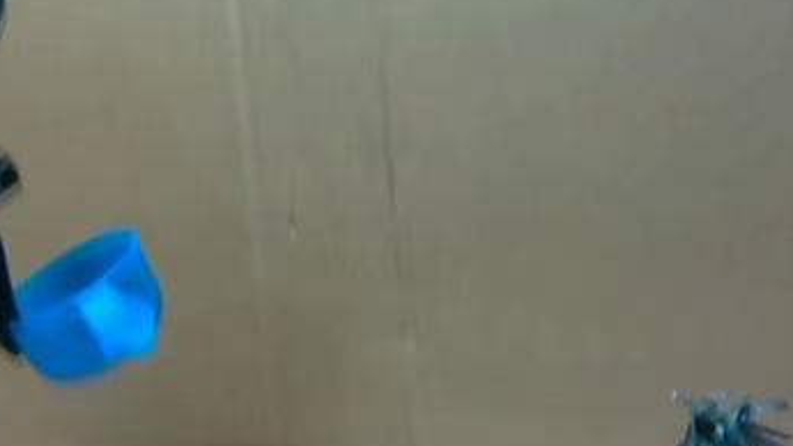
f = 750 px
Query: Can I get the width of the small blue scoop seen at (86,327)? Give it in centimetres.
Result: 8.1 cm
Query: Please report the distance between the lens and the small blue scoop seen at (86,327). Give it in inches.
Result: 15.0 in
